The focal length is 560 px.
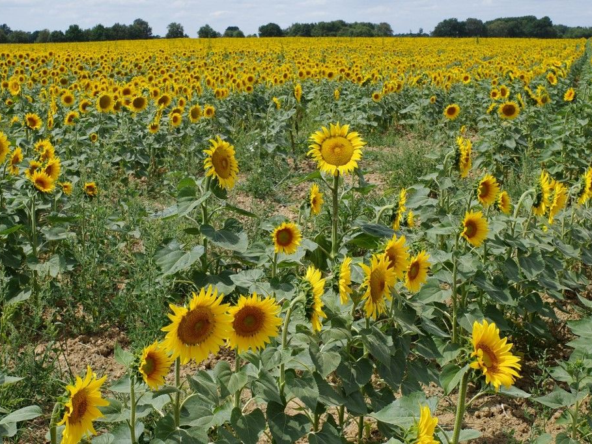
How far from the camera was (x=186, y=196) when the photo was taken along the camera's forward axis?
8.92 ft

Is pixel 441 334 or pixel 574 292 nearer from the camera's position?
pixel 441 334

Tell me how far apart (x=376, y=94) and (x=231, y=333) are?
26.8ft

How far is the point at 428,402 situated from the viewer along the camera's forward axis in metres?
2.08

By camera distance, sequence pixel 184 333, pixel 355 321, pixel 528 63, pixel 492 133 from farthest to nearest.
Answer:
pixel 528 63
pixel 492 133
pixel 355 321
pixel 184 333

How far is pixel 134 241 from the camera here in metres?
4.94

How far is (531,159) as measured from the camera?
776 centimetres

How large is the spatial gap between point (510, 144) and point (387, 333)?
5.36m

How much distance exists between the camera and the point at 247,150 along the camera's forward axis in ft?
26.2

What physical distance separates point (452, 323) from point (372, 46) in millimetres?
26014

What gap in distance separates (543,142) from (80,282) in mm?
6917

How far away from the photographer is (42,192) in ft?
12.1

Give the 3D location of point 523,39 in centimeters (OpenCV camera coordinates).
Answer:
(1659, -1330, 4113)

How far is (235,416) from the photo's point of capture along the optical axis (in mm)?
2097

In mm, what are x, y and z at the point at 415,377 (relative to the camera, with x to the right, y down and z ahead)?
(548, 711, 2574)

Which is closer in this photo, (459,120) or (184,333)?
(184,333)

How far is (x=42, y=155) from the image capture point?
4.47 m

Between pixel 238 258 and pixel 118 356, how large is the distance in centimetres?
105

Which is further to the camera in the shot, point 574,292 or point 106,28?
point 106,28

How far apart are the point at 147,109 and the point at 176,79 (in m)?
2.81

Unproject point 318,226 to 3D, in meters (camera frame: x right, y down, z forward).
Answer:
(0.20, 0.04, 4.99)

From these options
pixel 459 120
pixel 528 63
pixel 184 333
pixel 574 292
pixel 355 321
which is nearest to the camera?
pixel 184 333

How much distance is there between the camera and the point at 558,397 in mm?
2631
